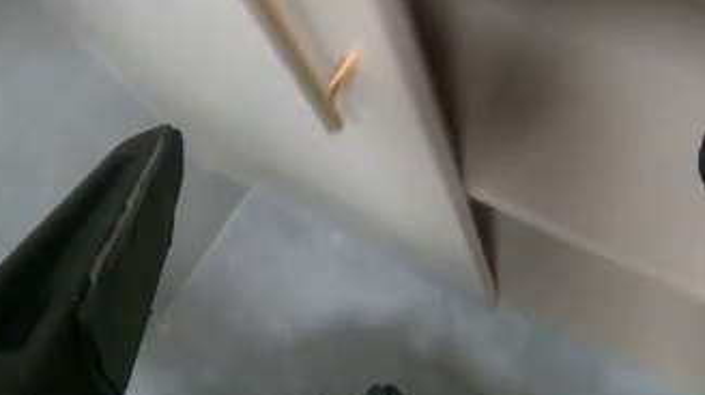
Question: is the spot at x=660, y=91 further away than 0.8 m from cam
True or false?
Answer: false

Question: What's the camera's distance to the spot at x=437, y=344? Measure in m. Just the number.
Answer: 0.881

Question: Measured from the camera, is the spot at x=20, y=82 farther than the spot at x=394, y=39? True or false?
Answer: true

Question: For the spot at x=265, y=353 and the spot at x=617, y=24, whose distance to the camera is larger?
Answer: spot at x=265, y=353

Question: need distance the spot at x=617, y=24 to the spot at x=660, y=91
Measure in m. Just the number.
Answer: 0.066

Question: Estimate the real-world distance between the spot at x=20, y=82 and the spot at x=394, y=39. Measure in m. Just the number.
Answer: 0.470

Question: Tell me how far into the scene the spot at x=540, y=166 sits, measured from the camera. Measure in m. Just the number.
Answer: 0.501

